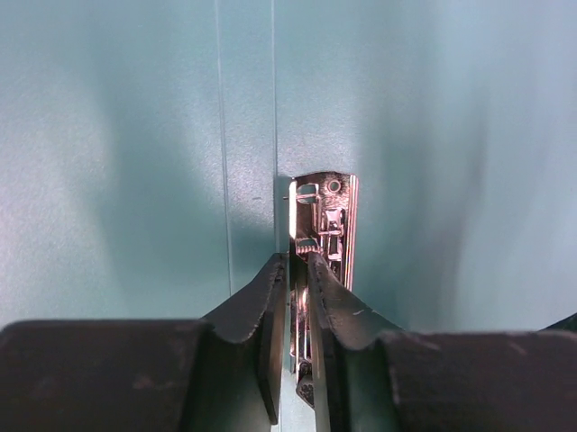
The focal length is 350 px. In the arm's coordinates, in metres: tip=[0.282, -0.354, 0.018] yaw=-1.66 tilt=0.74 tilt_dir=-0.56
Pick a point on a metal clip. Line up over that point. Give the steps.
Metal clip: pixel (321, 197)
Where the gripper would land: (292, 259)
Gap right in the picture ≈ 0.009 m
Gap up in the picture ≈ 0.028 m
Picture right, in the arm's axes = (cos(yaw), sin(yaw)) = (cos(-1.66), sin(-1.66)) = (-0.089, -0.996)
Picture up, in the arm's axes = (-sin(yaw), cos(yaw)) = (0.996, -0.089)
Move = gap right × picture right + gap up × picture up = 0.009 × (-0.089, -0.996) + 0.028 × (0.996, -0.089) = (0.027, -0.011) m
Goal = tip + move = (0.282, -0.354) + (0.027, -0.011) = (0.309, -0.365) m
Length of the move = √(0.027² + (-0.011)²) = 0.029 m
Lined up before moving (within 0.02 m)? 0.029 ≥ 0.02, so no
